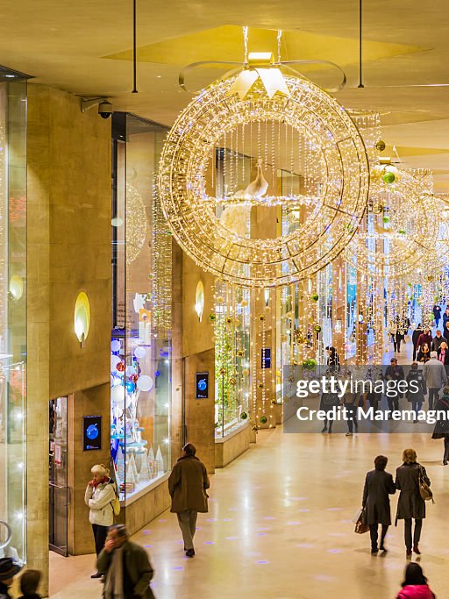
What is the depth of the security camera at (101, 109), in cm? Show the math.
Opposite edges: (81, 100), (114, 111)
Real size ≈ 36.4 cm
Size in pixels = √((114 − 81)² + (111 − 100)²) = 35 px
Focal length ≈ 1000 px
Depth = focal length × real size / size in pixels = 1000 × 36.4 / 35 = 1040.0 cm
